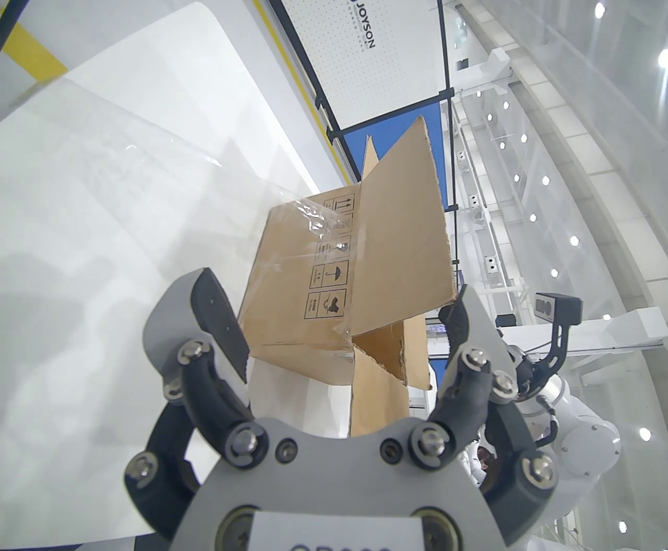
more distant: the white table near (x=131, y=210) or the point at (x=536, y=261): point at (x=536, y=261)
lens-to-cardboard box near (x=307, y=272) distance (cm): 30
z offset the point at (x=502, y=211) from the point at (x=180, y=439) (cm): 600
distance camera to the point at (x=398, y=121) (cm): 224
